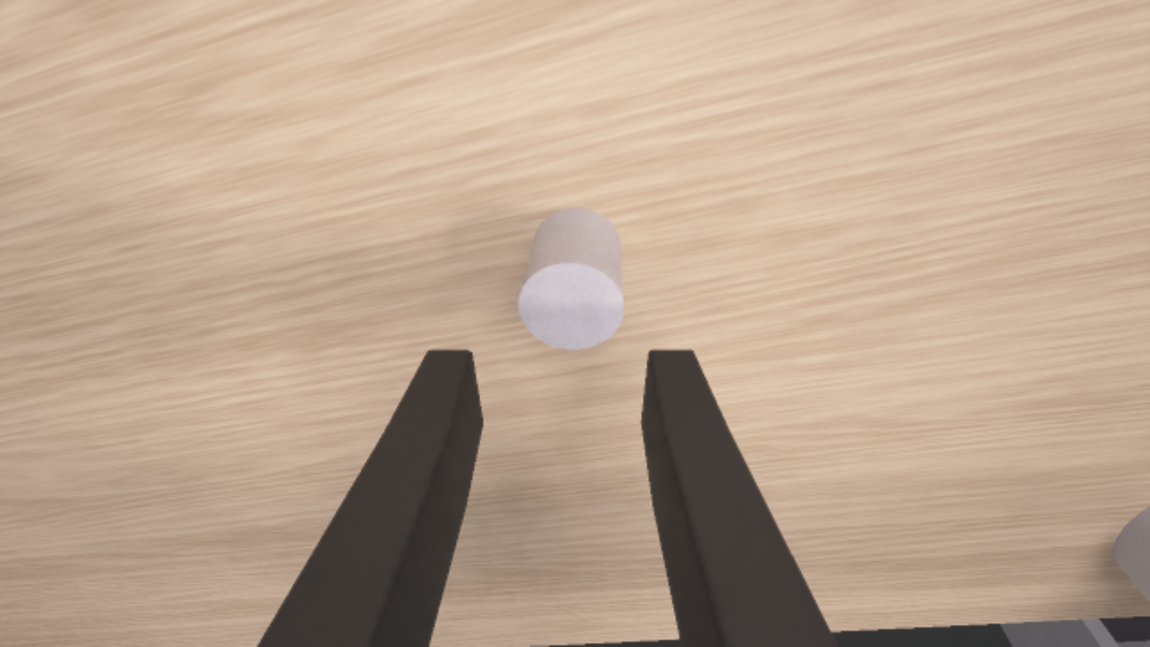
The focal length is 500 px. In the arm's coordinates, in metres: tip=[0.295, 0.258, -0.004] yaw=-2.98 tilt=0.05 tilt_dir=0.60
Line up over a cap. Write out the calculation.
Cap: at (574, 281)
Going straight down, the gripper lands at: (566, 339)
Offset right in the image ~ 0.002 m
Offset up in the image ~ 0.016 m
Image right, in the arm's axes = (cos(yaw), sin(yaw)) = (cos(-2.98), sin(-2.98)) = (-0.987, -0.161)
Image up, in the arm's axes = (-sin(yaw), cos(yaw)) = (0.161, -0.987)
Move = offset right * image right + offset up * image up = 0.002 * (-0.987, -0.161) + 0.016 * (0.161, -0.987) = (0.001, -0.016) m
Target = tip + move = (0.295, 0.258) + (0.001, -0.016) = (0.296, 0.242) m
Distance to move = sqrt(0.001**2 + (-0.016)**2) = 0.016 m
Lined up to begin with (within 0.02 m)? 0.016 < 0.02, so yes
